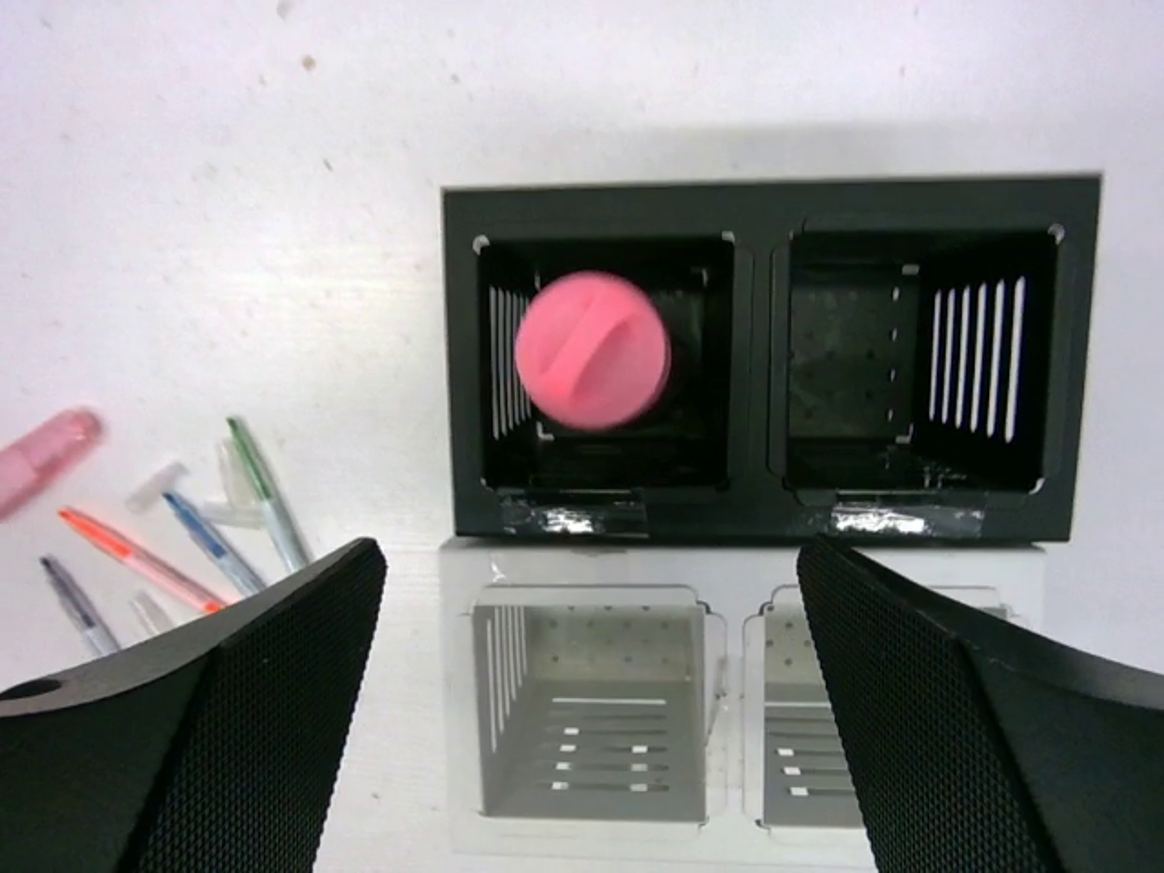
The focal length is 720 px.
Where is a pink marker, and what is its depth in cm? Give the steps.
Position in the image: (40, 459)
Endpoints: (25, 435), (55, 478)
Span in the image = sqrt((55 - 25)^2 + (478 - 435)^2) = 52 px
Physical span ≈ 2.6 cm
Distance = focal length * physical span / span in the image = 720 * 2.6 / 52 = 36.0 cm
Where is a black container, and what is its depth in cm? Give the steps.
Position in the image: (766, 228)
Endpoints: (448, 360), (1086, 360)
Span in the image = 1086 - 448 = 638 px
Physical span ≈ 18.6 cm
Distance = focal length * physical span / span in the image = 720 * 18.6 / 638 = 21.0 cm
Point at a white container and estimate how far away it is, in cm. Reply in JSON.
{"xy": [728, 582], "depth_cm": 22.0}
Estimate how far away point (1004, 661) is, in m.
0.080
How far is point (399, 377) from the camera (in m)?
0.351
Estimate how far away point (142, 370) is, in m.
0.360
